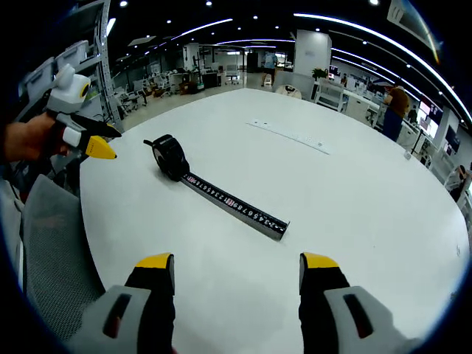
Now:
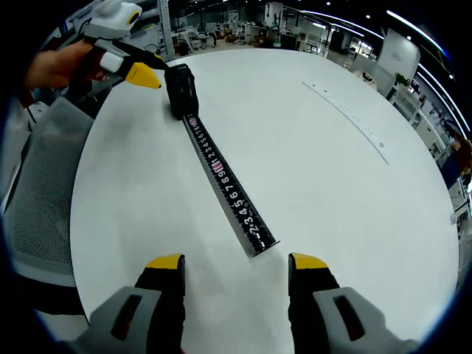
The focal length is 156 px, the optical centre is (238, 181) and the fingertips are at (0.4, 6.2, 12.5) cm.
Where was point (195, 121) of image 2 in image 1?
[193, 178]
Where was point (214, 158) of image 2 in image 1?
[224, 198]
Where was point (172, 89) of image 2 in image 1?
[168, 158]
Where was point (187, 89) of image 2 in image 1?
[179, 156]
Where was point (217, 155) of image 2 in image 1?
[225, 195]
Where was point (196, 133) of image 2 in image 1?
[200, 187]
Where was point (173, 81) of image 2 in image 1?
[167, 152]
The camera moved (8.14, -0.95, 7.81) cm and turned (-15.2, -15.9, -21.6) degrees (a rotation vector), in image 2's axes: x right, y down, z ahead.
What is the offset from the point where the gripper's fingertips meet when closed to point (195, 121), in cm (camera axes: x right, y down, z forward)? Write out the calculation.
Match in image 1: (193, 178)
Lens distortion: small
Without the rotation = (193, 178) rotated by (15.2, 15.9, 21.6) degrees = (248, 128)
Parallax in x = 248 - 195 = 53 px
Pixels from centre = 248 - 238 = 10 px
Depth = (focal length × move right - pixels from centre × move ahead) / parallax = (156 × 8.14 - 10 × 7.81) / 53 = (1269.84 - 78.1) / 53 = 1191.74 / 53 = 22.5 cm
Right of the camera ≈ -6.7 cm
Down from the camera ≈ -9.5 cm
From the fingertips = (right, down, depth) - fingertips = (-6.7, -9.5, 22.5) - (0.4, 6.2, 12.5) = (-7.1, -15.7, 10.0) cm
Between the fingers? no
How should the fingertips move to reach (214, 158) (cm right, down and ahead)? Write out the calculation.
Match in image 1: (224, 198)
Lens distortion: small
Without the rotation = (224, 198) rotated by (15.2, 15.9, 21.6) degrees = (269, 159)
Parallax in x = 269 - 214 = 55 px
Pixels from centre = 269 - 238 = 31 px
Depth = (focal length × move right - pixels from centre × move ahead) / parallax = (156 × 8.14 - 31 × 7.81) / 55 = (1269.84 - 242.11) / 55 = 1027.73 / 55 = 18.7 cm
Right of the camera = (x - centre x) × depth / focal length = (214 - 238) × 18.7 / 156 = -2.9 cm
Down from the camera = (y - centre y) × depth / focal length = (158 - 181) × 18.7 / 156 = -2.8 cm
From the fingertips = (right, down, depth) - fingertips = (-2.9, -2.8, 18.7) - (0.4, 6.2, 12.5) = (-3.3, -9.0, 6.2) cm
Between the fingers? no
